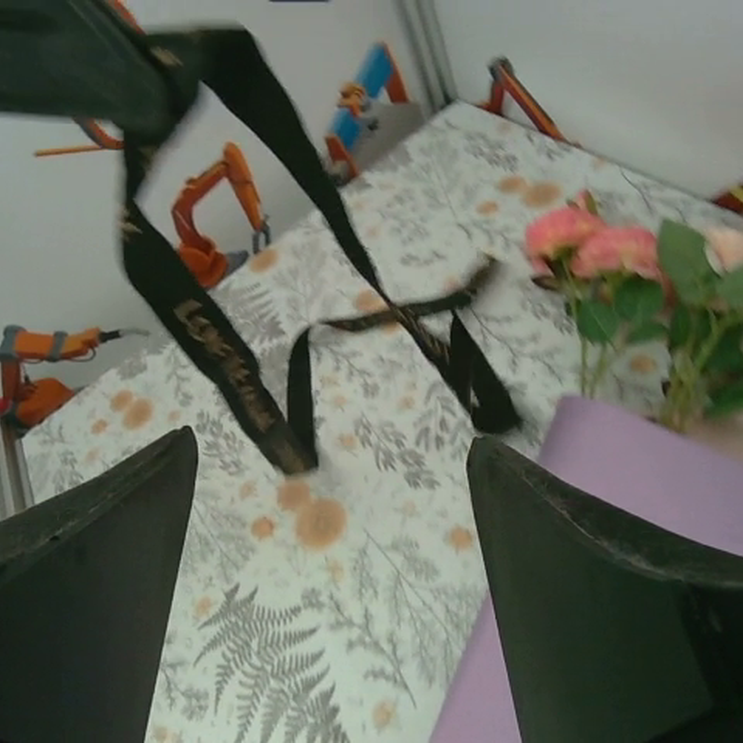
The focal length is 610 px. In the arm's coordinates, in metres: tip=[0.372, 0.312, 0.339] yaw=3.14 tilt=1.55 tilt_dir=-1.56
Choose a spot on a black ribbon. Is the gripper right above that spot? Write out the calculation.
Black ribbon: pixel (219, 58)
Going straight down, the gripper lands at: (524, 699)
Error right in the image: about -0.014 m
Error up in the image: about 0.104 m
Image right, in the arm's axes = (cos(yaw), sin(yaw)) = (cos(3.14), sin(3.14)) = (-1.000, 0.002)
Image up, in the arm's axes = (-sin(yaw), cos(yaw)) = (-0.002, -1.000)
Move = error right * image right + error up * image up = -0.014 * (-1.000, 0.002) + 0.104 * (-0.002, -1.000) = (0.014, -0.104) m
Goal = tip + move = (0.372, 0.312) + (0.014, -0.104) = (0.386, 0.208) m
Length of the move = sqrt(0.014^2 + (-0.104)^2) = 0.105 m
Lined up (within 0.02 m)? 0.105 >= 0.02, so no
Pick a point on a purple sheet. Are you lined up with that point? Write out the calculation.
Purple sheet: pixel (694, 491)
Going straight down, the gripper lands at: (524, 699)
Error right in the image: about 0.126 m
Error up in the image: about 0.092 m
Image right, in the arm's axes = (cos(yaw), sin(yaw)) = (cos(3.14), sin(3.14)) = (-1.000, 0.002)
Image up, in the arm's axes = (-sin(yaw), cos(yaw)) = (-0.002, -1.000)
Move = error right * image right + error up * image up = 0.126 * (-1.000, 0.002) + 0.092 * (-0.002, -1.000) = (-0.126, -0.092) m
Goal = tip + move = (0.372, 0.312) + (-0.126, -0.092) = (0.246, 0.220) m
Length of the move = sqrt((-0.126)^2 + (-0.092)^2) = 0.156 m
Lined up (within 0.02 m)? 0.156 >= 0.02, so no
